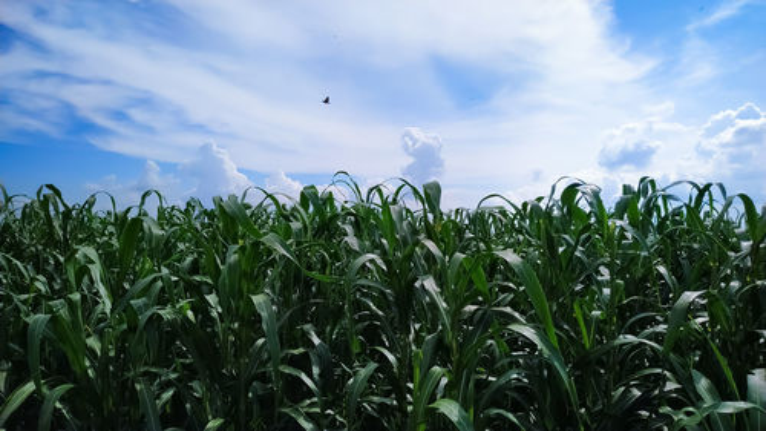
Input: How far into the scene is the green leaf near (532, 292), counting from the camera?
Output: approximately 10 ft
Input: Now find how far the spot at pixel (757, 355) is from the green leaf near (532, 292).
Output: approximately 5 ft
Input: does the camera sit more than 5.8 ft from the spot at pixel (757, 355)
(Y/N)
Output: Y
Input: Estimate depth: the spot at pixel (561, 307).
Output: approximately 13 ft
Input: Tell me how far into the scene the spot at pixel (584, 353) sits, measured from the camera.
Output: approximately 12 ft
